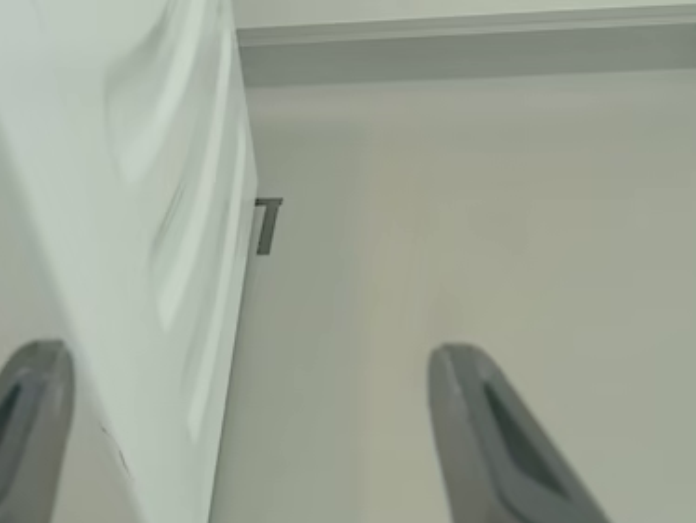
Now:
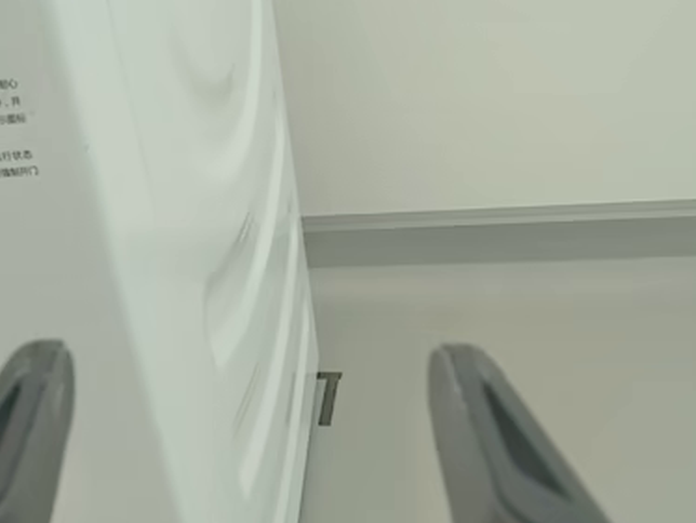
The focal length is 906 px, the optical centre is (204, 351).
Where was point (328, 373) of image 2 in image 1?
[267, 199]
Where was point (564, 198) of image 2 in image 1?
[523, 2]
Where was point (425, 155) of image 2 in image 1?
out of view
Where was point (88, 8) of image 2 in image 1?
out of view
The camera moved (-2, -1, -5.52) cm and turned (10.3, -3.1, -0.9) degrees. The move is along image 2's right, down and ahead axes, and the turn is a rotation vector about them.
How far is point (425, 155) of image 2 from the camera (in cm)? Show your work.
Match in image 1: out of view, so can't triangulate
Depth ≈ 91.0 cm
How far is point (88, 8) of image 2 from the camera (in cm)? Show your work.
Match in image 1: out of view, so can't triangulate
Depth ≈ 31.2 cm
